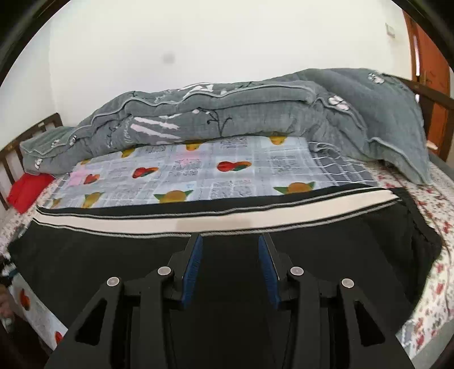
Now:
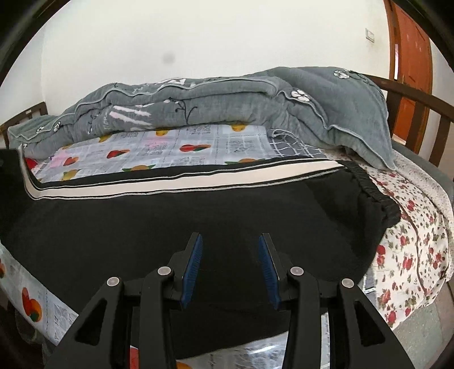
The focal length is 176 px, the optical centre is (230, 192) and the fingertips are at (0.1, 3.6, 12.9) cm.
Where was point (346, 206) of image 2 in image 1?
[403, 247]
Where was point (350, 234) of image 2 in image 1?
[405, 279]
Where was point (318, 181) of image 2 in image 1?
[376, 216]
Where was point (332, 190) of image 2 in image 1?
[391, 229]
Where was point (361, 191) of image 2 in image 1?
[414, 228]
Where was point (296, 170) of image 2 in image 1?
[353, 203]
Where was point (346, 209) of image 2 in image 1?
[403, 252]
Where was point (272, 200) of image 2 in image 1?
[330, 239]
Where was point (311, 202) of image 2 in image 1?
[371, 242]
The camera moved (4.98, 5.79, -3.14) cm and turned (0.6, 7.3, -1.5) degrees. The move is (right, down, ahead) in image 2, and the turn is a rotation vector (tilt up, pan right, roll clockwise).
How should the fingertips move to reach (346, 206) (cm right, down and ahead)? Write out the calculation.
In image 1: (403, 247)
Lens distortion: too large to triangulate
Estimated depth: about 18.8 cm
Right of the camera: about 14.8 cm
Down from the camera: about 1.7 cm
From the fingertips = (right, down, depth) - fingertips = (14.8, 1.7, 18.8) - (0.1, 3.6, 12.9) = (14.7, -1.9, 5.9) cm
Would closing now pinch that exact spot? no
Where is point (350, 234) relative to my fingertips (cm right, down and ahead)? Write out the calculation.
In image 1: (405, 279)
Lens distortion: too large to triangulate
Estimated depth: about 16.2 cm
Right of the camera: about 13.7 cm
Down from the camera: about 4.7 cm
From the fingertips = (right, down, depth) - fingertips = (13.7, 4.7, 16.2) - (0.1, 3.6, 12.9) = (13.6, 1.1, 3.3) cm
Would closing now pinch that exact spot? no
